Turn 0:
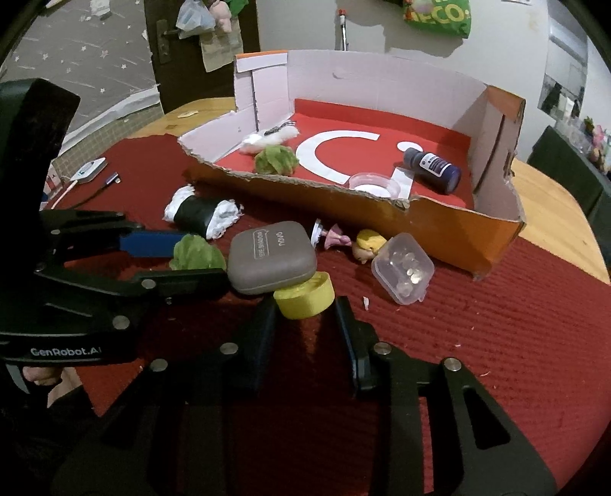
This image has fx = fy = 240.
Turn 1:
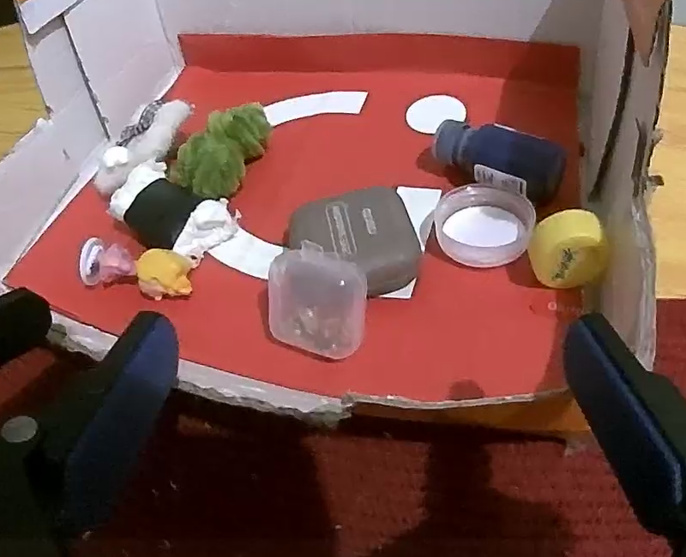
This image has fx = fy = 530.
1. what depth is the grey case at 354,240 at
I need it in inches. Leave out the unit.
7.8
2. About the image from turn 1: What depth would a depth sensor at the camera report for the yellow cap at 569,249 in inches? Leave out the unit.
6.8
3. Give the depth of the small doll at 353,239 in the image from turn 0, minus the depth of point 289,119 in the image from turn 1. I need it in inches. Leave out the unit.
-5.6
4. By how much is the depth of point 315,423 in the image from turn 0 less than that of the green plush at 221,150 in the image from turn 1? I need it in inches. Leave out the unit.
6.0
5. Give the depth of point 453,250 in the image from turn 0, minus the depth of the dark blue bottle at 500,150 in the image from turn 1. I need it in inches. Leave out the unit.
-3.4
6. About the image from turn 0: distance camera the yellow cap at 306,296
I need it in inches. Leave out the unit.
4.2
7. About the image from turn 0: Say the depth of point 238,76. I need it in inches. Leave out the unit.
8.3
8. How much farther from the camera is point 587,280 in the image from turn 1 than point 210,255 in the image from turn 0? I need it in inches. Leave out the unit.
2.0
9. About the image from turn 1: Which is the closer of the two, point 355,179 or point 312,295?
point 312,295
